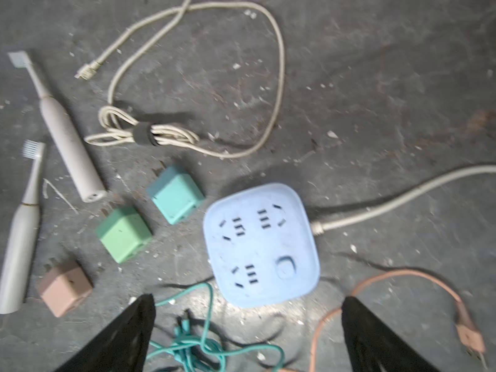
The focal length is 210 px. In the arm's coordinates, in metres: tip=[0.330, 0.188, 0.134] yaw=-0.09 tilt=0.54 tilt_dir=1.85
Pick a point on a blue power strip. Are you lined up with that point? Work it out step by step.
Blue power strip: at (261, 245)
Where the gripper would land: (273, 251)
Offset right in the picture ≈ -0.010 m
Offset up in the picture ≈ 0.005 m
Picture right, in the arm's axes = (cos(yaw), sin(yaw)) = (cos(-0.09), sin(-0.09)) = (0.996, -0.090)
Picture up, in the arm's axes = (-sin(yaw), cos(yaw)) = (0.090, 0.996)
Move = offset right * picture right + offset up * picture up = -0.010 * (0.996, -0.090) + 0.005 * (0.090, 0.996) = (-0.010, 0.006) m
Target = tip + move = (0.330, 0.188) + (-0.010, 0.006) = (0.320, 0.194) m
Distance to move = sqrt((-0.010)^2 + 0.006^2) = 0.012 m
Lined up (within 0.02 m)? 0.012 < 0.02, so yes
